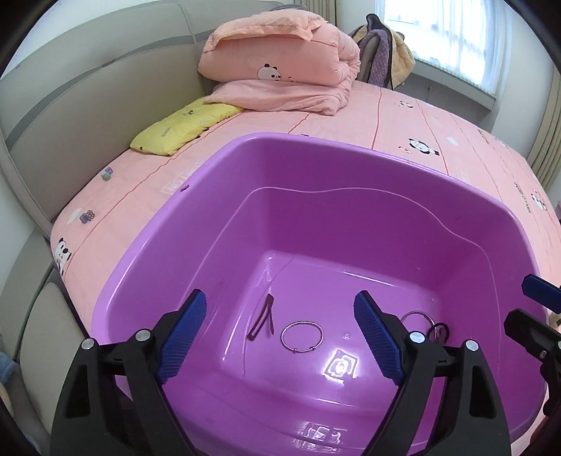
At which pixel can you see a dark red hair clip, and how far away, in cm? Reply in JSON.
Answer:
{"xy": [262, 318], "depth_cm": 27.4}

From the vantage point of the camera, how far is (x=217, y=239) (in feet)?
0.680

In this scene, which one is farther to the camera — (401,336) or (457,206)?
(457,206)

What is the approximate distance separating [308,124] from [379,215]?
1.773 feet

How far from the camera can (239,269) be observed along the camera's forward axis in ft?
0.871

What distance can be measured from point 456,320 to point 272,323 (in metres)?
0.267

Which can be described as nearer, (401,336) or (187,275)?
(401,336)

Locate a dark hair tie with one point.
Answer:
(440,330)

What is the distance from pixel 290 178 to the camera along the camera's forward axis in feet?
0.787

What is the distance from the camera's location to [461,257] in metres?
0.214

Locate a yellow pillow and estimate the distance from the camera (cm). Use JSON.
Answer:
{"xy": [182, 128], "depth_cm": 59.9}

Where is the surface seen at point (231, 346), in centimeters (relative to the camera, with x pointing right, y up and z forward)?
(-6.4, -14.5, 24.8)

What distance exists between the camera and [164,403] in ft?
0.132

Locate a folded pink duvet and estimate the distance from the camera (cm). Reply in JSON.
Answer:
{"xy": [281, 81], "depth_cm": 67.6}

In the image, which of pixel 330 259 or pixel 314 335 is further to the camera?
pixel 330 259

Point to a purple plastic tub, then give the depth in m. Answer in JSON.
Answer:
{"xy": [351, 168], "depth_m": 0.209}

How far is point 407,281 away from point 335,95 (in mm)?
733

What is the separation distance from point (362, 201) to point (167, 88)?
0.872 metres

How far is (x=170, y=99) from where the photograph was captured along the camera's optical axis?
2.184 feet

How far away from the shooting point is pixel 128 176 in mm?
503

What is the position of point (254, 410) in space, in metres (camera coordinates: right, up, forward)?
(-0.032, -0.208, 0.190)

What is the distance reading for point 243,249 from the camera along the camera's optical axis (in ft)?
0.868
